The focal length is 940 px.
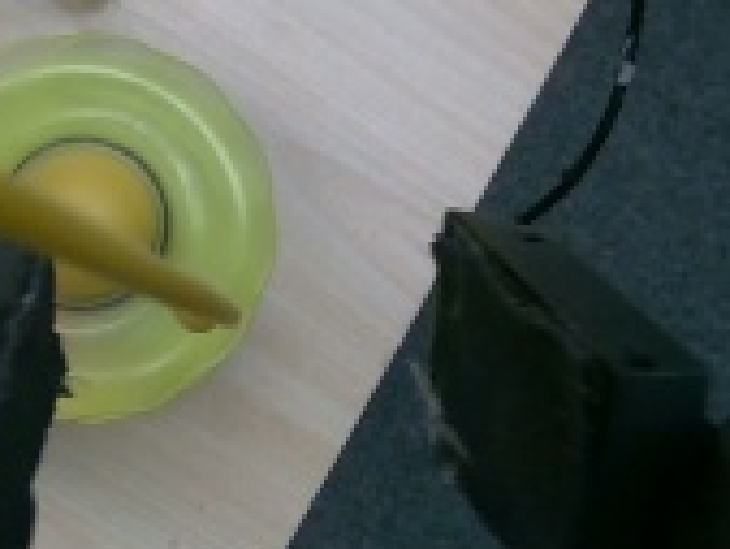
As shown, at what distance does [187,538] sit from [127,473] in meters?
0.024

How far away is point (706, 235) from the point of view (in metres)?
1.112

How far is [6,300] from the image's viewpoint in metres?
0.078

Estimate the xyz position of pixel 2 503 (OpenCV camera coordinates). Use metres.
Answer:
(-0.030, 0.019, 0.075)

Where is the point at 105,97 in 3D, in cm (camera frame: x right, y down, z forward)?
(-5.8, -4.0, 20.2)

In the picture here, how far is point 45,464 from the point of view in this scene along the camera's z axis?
24.0cm

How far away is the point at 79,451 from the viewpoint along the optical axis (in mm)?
244

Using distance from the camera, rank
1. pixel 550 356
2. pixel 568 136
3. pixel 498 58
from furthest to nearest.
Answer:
pixel 568 136 → pixel 498 58 → pixel 550 356

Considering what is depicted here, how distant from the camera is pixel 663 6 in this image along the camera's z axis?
3.653ft

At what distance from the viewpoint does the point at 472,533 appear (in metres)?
1.021

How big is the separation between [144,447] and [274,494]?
3.8 cm

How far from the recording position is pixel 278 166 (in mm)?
268

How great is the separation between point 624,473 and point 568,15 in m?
0.250

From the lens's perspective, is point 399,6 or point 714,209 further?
point 714,209

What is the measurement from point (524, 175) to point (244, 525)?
82.9cm

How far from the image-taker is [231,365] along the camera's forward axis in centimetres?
25.9

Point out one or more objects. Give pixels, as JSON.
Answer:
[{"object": "round yellow-green toy", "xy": [110, 213]}]

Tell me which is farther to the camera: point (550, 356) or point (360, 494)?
point (360, 494)
